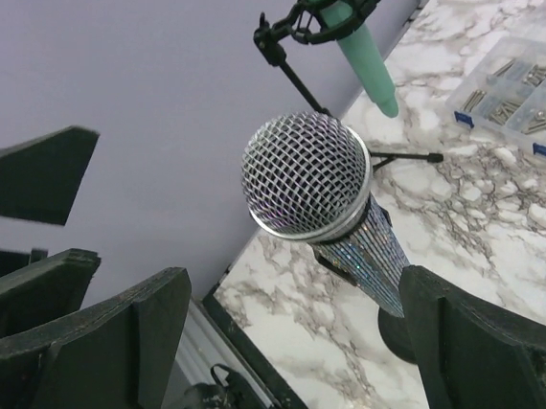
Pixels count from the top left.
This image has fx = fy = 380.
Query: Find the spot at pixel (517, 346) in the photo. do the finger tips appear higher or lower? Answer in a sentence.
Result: In the photo, the finger tips appear higher than the spot at pixel (517, 346).
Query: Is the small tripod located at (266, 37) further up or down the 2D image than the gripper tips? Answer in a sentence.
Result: In the 2D image, the small tripod located at (266, 37) appears further up.
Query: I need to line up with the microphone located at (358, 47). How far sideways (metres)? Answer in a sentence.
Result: The lateral offset of the microphone located at (358, 47) from the gripper fingertips is 0.059 metres right.
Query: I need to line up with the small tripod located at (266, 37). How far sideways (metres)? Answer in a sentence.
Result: The lateral offset of the small tripod located at (266, 37) from the gripper fingertips is 0.035 metres left.
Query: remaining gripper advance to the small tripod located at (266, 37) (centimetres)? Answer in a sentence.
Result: For the fingertips to be even with the small tripod located at (266, 37), the arm must advance 31.5 centimetres.
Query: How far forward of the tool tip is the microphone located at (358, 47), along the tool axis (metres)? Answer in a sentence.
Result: Along the gripper's pointing direction, the microphone located at (358, 47) lies ahead of the fingertips by 0.303 metres.
